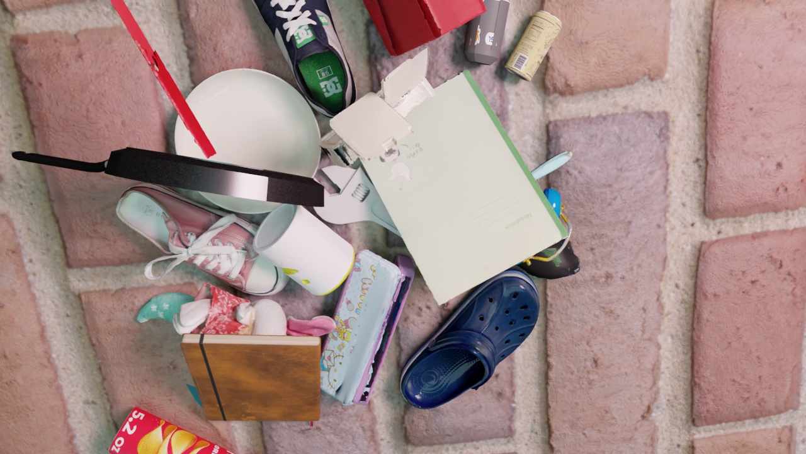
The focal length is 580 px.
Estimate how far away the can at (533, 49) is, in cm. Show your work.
Opposite edges: (551, 14), (515, 74)
Real span across the line of sight: about 8.9 cm
Apparent span = sqrt((551 - 515)^2 + (74 - 14)^2) = 70 px
Depth = focal length * real span / apparent span = 580 * 8.9 / 70 = 73.7 cm
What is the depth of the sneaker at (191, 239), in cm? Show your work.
Opposite edges: (117, 203), (287, 280)
Real span across the line of sight: about 24.2 cm
Apparent span = sqrt((287 - 117)^2 + (280 - 203)^2) = 187 px
Depth = focal length * real span / apparent span = 580 * 24.2 / 187 = 75.1 cm
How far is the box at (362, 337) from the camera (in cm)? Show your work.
Opposite edges: (398, 255), (342, 404)
Real span across the line of sight: about 21.7 cm
Apparent span = sqrt((398 - 342)^2 + (404 - 255)^2) = 159 px
Depth = focal length * real span / apparent span = 580 * 21.7 / 159 = 79.2 cm
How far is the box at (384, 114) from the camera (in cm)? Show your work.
Opposite edges: (320, 145), (427, 59)
Real span across the line of sight: about 15.5 cm
Apparent span = sqrt((427 - 320)^2 + (145 - 59)^2) = 137 px
Depth = focal length * real span / apparent span = 580 * 15.5 / 137 = 65.6 cm
